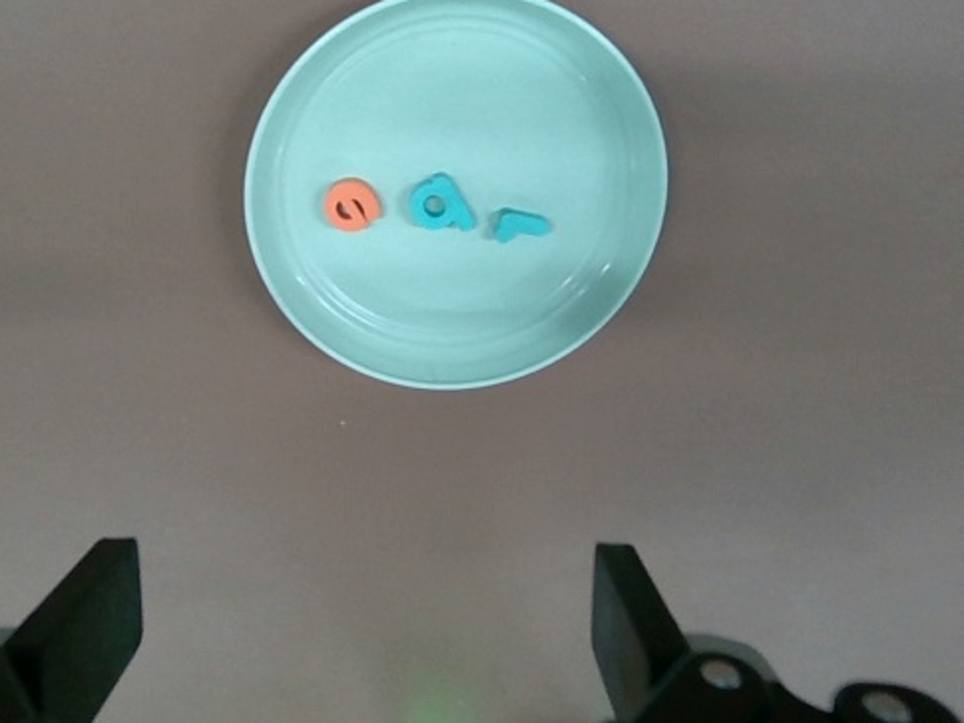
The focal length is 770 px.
Question: How far to the left or right of where the gripper is pointing is the round pale mint-green plate at (x=459, y=188) in centimeters?
Answer: right: 2.9 cm

Question: How far must I push the gripper forward so the fingertips line up with the round pale mint-green plate at (x=459, y=188) in centimeters?
Answer: 22.6 cm

